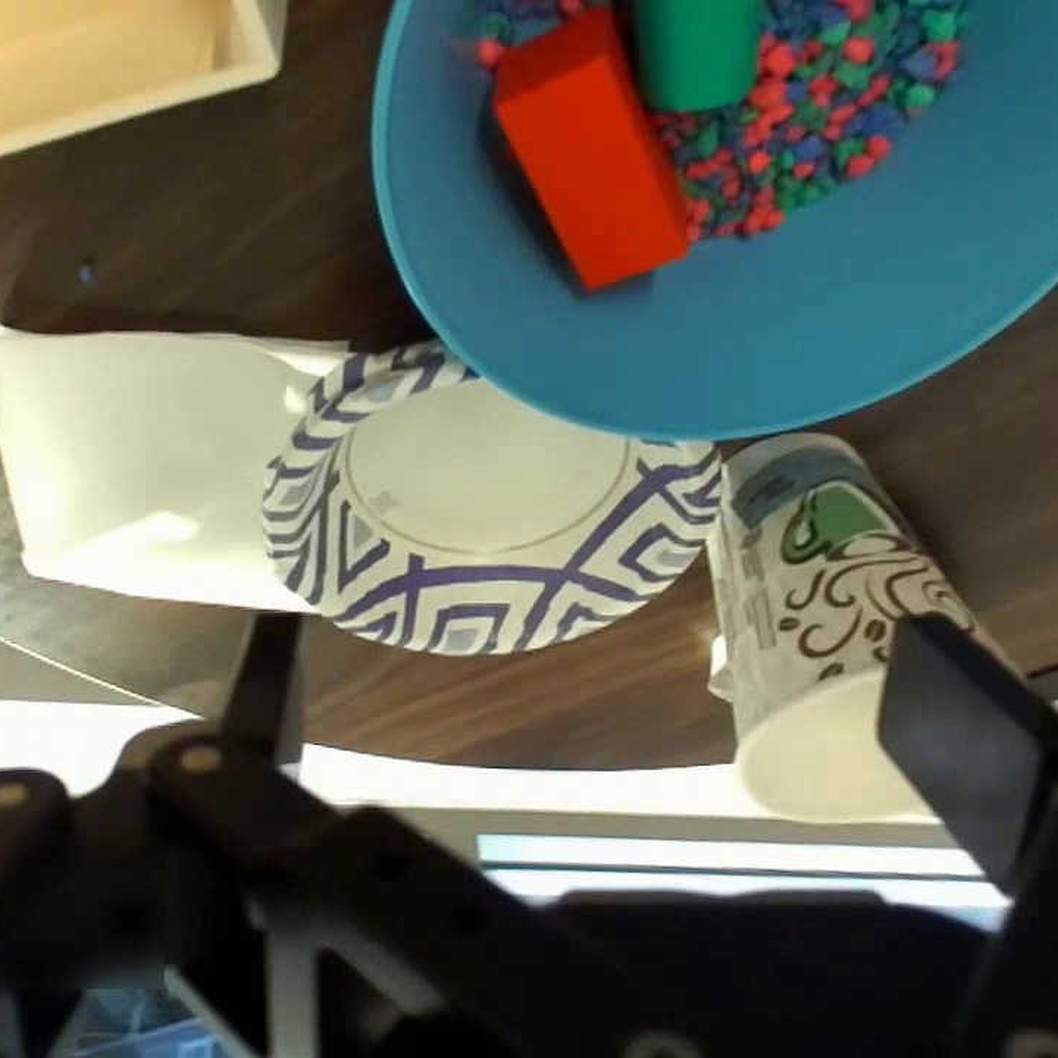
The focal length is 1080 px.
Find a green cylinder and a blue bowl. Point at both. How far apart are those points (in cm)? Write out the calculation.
Green cylinder: at (698, 50), depth ~ 26.4 cm
Blue bowl: at (850, 338), depth ~ 29.6 cm
Difference in the image plane ~ 8.2 cm
Depth difference = 29.6 - 26.4 = 3.2 cm
Straight-line distance = sqrt(difference in the image plane**2 + depth difference**2) = sqrt(8.2**2 + 3.2**2) = 8.8 cm
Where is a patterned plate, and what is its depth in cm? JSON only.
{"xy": [491, 587], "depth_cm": 41.0}
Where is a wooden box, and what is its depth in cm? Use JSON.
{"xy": [56, 124], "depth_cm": 24.7}
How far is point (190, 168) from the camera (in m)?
0.306
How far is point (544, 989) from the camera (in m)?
0.075
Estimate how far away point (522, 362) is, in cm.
28.8
